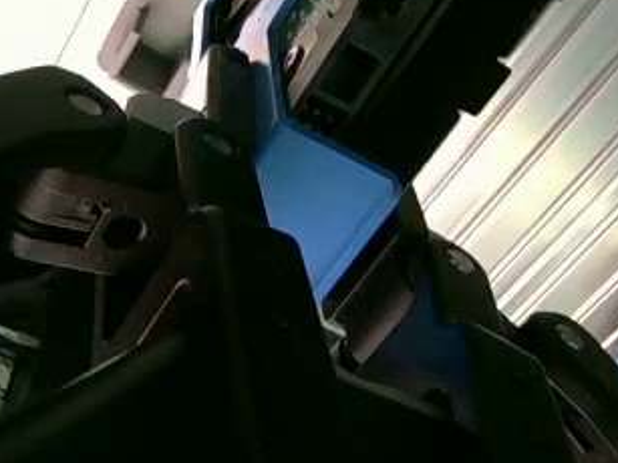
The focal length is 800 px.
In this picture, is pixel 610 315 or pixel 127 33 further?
pixel 610 315

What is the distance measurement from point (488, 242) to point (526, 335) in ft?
1.497

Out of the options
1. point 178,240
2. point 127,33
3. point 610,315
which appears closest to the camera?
point 178,240

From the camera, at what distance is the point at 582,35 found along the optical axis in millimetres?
495

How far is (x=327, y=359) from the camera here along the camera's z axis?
0.282 ft

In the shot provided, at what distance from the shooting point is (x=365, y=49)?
0.126 meters

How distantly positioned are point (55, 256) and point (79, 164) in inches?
0.51

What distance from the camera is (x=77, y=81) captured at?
0.364ft

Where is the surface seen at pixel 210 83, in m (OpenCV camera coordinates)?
(-0.018, -0.027, 0.143)

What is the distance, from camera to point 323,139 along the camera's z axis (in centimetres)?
13.0

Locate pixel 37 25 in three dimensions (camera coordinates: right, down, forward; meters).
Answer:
(-0.164, -0.125, 0.464)

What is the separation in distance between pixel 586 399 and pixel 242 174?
2.30 inches

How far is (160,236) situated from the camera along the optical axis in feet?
0.367

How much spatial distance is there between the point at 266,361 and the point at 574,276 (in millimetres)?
553

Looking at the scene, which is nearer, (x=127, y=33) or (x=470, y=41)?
(x=470, y=41)

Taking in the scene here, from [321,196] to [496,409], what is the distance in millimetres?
50

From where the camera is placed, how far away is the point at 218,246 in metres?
0.093

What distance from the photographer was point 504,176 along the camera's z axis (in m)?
0.545

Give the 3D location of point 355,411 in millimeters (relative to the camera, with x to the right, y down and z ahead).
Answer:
(5, 20, 90)

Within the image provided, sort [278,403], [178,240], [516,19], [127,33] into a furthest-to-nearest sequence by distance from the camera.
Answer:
1. [127,33]
2. [516,19]
3. [178,240]
4. [278,403]

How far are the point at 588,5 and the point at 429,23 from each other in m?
0.404

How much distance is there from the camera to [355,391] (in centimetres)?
9.3

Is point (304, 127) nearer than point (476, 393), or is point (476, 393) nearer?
point (476, 393)
